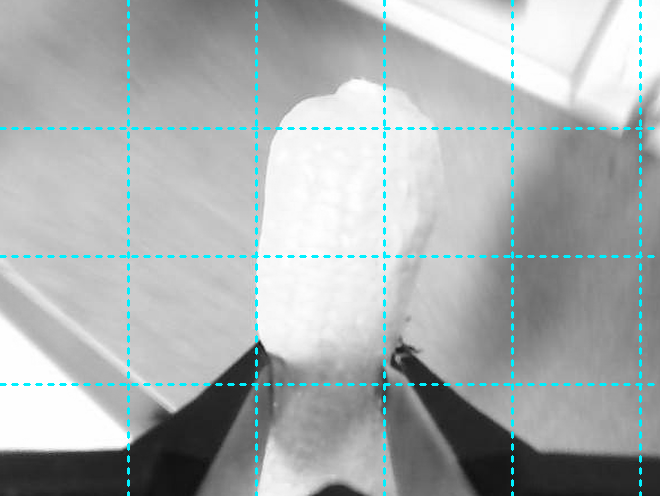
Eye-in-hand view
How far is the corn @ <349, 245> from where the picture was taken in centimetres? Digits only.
9.9
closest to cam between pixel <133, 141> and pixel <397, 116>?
pixel <397, 116>
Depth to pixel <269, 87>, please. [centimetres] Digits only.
33.7
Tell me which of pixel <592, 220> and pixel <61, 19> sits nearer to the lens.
pixel <592, 220>
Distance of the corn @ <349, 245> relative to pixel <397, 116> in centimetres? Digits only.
2.7
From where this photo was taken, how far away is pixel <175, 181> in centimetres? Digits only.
34.0
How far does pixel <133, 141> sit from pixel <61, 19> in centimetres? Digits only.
11.6
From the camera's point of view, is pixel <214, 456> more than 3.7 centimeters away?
yes
